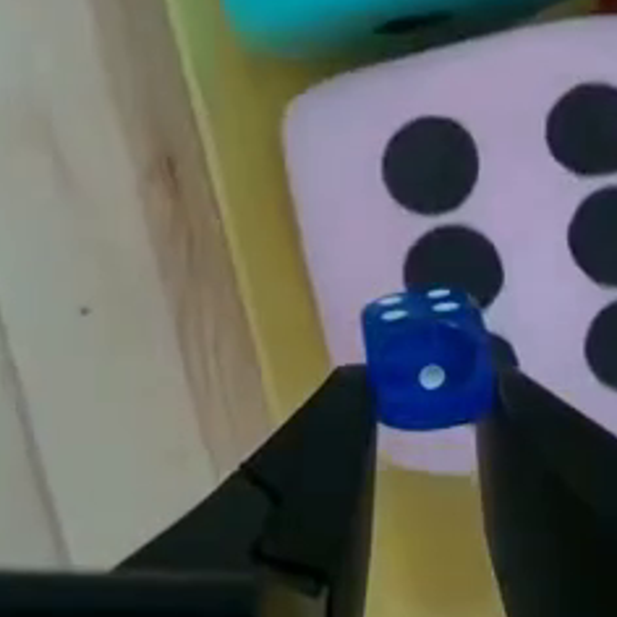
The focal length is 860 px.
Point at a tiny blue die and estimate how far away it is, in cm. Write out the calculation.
Position in the image: (427, 356)
Edges: (421, 289), (436, 430)
Span in pixels = sqrt((436 - 421)**2 + (430 - 289)**2) = 142 px
Real span ~ 1.6 cm
Distance = focal length * real span / span in pixels = 860 * 1.6 / 142 = 9.7 cm
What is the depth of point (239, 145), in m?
0.228
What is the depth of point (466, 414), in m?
0.100
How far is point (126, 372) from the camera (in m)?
0.231
